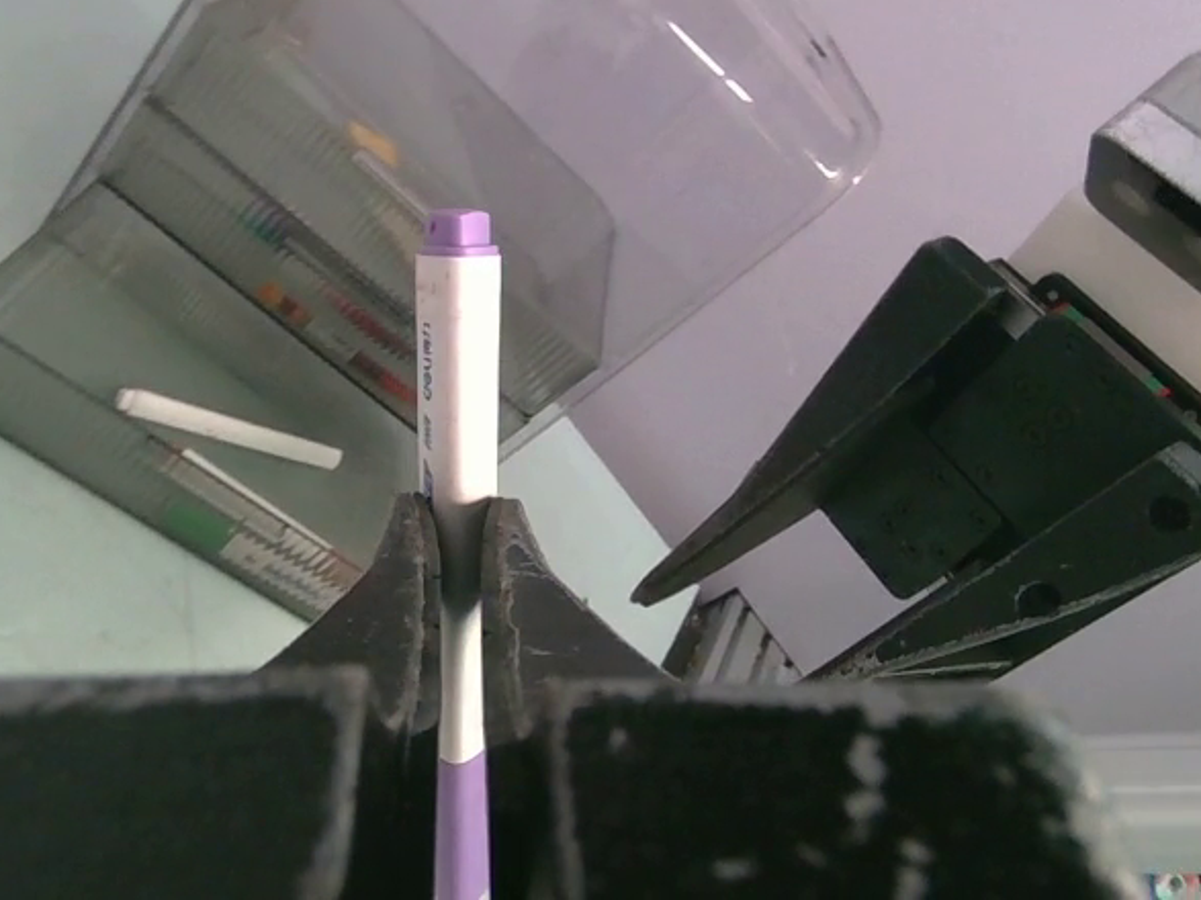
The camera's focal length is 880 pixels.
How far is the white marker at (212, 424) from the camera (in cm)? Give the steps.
True size ≈ 12.2 cm
Edges: (118, 397), (340, 461)
Size in pixels = √((340 - 118)² + (461 - 397)²) = 231 px
Distance from the camera = focal length × true size / size in pixels = 880 × 12.2 / 231 = 46.5 cm
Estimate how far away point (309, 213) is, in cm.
40.6
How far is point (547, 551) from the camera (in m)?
0.608
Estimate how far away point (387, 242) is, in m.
0.408
